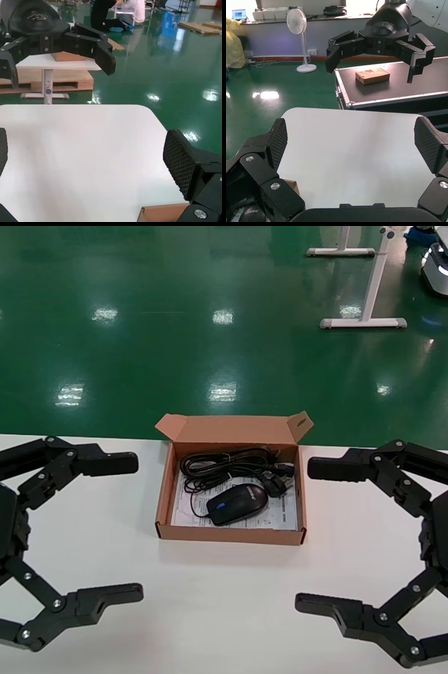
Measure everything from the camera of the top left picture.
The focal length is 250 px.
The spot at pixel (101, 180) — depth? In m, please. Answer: 0.617
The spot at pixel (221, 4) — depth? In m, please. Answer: 7.214
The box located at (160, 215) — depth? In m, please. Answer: 0.509
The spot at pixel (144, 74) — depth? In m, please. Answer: 3.311
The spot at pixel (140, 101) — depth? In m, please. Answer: 2.699
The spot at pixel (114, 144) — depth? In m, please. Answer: 0.743
